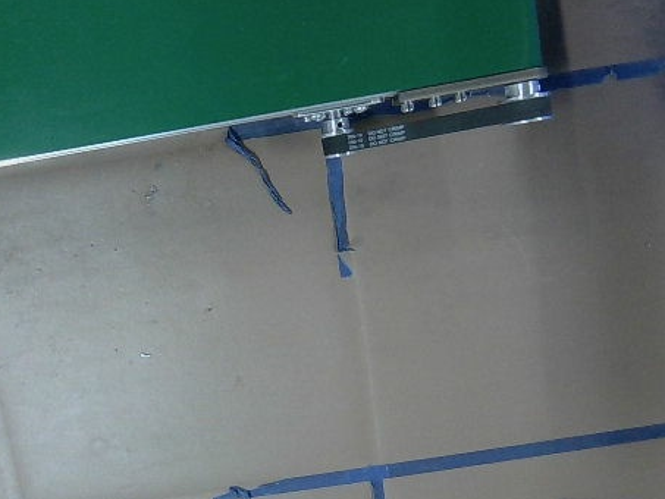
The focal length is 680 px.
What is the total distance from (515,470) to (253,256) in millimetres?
232

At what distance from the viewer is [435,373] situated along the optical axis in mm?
459

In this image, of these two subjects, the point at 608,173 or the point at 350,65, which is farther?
the point at 608,173

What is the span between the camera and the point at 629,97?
1.452 ft

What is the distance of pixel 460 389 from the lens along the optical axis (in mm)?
461

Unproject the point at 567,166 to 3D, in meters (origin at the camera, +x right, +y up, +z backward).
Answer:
(0.149, 0.053, -0.446)

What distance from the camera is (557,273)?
45.5cm

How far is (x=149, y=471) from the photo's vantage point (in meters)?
0.456

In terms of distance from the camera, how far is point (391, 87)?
0.362m

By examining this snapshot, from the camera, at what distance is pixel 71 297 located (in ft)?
1.434

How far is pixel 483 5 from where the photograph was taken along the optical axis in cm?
36.1

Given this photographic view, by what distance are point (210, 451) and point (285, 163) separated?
0.657 feet

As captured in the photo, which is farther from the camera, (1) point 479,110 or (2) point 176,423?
(2) point 176,423

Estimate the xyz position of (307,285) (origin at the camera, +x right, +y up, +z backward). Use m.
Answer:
(-0.016, -0.024, -0.446)

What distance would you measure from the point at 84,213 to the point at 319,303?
162mm

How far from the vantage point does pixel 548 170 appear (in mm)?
445

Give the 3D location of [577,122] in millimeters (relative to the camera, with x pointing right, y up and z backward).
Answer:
(154, 80, -443)

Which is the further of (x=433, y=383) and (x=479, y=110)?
(x=433, y=383)

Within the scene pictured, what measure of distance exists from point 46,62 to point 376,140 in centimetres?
18.0

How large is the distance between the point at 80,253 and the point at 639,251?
363 mm

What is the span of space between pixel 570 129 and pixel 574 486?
9.51 inches
